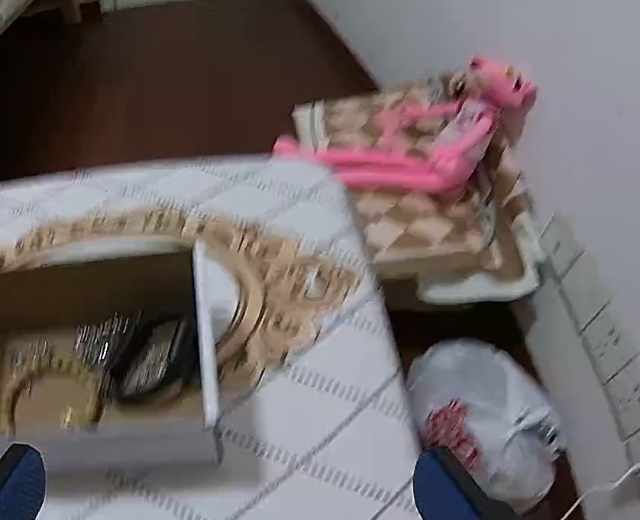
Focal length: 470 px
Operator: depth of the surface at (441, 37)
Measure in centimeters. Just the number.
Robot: 95.9
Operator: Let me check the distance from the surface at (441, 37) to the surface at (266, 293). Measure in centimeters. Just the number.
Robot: 86.9
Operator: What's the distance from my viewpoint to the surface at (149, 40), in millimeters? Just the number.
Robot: 1702
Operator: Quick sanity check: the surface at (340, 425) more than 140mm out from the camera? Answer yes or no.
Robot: yes
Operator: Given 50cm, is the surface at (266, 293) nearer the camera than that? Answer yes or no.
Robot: yes
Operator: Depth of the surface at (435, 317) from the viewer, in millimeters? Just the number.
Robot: 853
